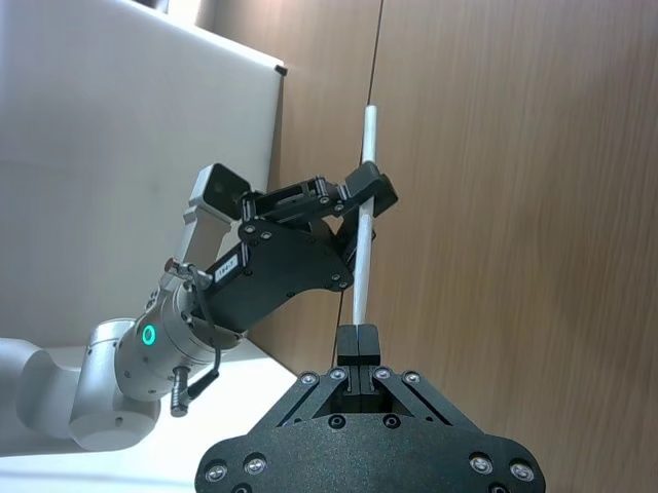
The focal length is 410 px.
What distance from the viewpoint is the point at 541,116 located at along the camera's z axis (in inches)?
18.12

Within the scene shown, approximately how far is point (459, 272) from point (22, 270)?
2.645 ft

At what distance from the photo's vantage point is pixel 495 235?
0.498 m

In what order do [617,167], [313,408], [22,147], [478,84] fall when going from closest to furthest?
[313,408] < [617,167] < [478,84] < [22,147]

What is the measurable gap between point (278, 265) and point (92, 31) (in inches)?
32.28

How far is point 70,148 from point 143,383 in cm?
68.0

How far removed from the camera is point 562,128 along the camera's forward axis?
1.437 ft

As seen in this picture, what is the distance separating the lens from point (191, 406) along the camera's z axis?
0.664 m

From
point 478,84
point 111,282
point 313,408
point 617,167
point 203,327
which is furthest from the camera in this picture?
point 111,282

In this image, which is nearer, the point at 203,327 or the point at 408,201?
the point at 203,327

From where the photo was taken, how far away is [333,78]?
83.7 centimetres

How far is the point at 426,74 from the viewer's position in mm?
618

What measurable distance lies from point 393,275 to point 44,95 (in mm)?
739

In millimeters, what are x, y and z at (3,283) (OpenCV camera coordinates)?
(-622, 73, 767)

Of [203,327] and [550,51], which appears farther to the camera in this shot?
[550,51]

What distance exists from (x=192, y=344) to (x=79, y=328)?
706 millimetres

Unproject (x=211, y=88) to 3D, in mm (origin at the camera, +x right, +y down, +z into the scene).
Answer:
(-275, -365, 939)

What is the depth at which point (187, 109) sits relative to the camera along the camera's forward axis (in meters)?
0.914

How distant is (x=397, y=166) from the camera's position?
654 mm

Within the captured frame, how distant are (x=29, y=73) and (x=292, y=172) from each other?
53.9 centimetres

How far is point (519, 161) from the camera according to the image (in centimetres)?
47.7

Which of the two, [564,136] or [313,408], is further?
[564,136]

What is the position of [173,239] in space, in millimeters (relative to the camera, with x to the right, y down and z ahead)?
(-356, -13, 925)
